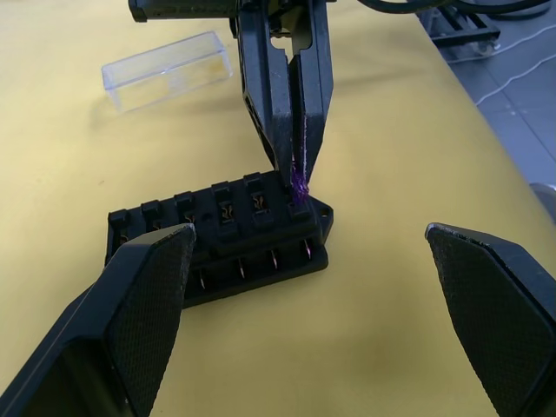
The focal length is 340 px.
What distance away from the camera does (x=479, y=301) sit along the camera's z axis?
76 millimetres

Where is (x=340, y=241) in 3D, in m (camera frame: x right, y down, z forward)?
(0.031, 0.017, 0.153)

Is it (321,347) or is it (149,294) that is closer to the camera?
(149,294)

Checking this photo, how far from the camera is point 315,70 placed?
0.381ft

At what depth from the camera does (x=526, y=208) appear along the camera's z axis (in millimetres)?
152

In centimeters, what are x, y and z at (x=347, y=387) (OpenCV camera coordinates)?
(2.6, 6.2, 11.3)

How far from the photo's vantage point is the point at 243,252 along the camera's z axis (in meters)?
0.132

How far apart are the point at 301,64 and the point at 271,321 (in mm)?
97

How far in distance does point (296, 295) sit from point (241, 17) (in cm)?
10.8

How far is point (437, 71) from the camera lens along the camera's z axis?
0.722 feet

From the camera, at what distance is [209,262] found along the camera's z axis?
13.1 centimetres

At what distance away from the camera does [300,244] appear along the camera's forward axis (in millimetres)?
136

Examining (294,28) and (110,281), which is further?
(294,28)

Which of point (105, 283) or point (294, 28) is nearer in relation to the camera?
point (105, 283)

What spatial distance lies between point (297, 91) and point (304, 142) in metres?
0.018

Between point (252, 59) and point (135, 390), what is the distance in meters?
0.102

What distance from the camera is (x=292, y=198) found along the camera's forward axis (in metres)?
0.132
